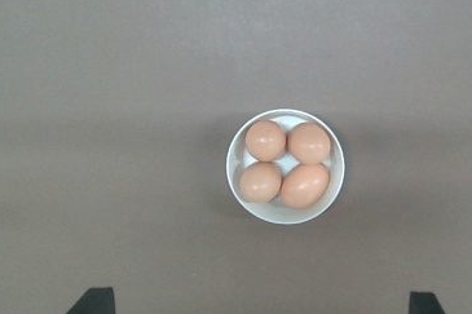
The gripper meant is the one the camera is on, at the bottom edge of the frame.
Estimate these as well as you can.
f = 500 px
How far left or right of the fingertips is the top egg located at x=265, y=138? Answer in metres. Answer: 0.019 left
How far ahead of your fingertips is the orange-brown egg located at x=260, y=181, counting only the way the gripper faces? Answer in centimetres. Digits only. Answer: 33.1
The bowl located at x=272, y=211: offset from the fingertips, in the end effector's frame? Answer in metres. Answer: 0.014 left, then 0.072 down, then 0.346 forward
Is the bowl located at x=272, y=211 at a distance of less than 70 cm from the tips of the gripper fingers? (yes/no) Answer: yes
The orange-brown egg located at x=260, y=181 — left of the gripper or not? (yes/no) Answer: yes
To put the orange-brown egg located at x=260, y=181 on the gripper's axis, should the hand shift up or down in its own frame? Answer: down
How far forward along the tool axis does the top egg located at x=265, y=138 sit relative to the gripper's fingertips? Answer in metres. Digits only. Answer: 0.332
